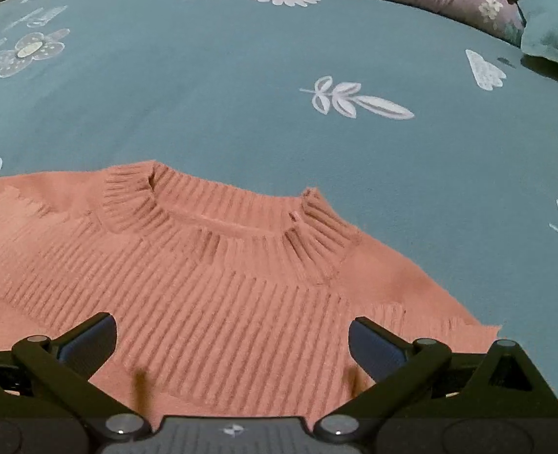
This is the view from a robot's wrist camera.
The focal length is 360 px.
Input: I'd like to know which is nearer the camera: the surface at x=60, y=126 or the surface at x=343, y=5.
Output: The surface at x=60, y=126
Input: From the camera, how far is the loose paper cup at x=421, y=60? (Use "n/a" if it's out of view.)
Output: n/a
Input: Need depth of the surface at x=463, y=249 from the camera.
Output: 260 millimetres
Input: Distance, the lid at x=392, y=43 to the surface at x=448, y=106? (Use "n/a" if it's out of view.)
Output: n/a
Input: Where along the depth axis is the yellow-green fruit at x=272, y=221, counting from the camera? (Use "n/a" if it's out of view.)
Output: n/a
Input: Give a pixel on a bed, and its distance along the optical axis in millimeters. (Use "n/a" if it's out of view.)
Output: x=196, y=83, 380 millimetres
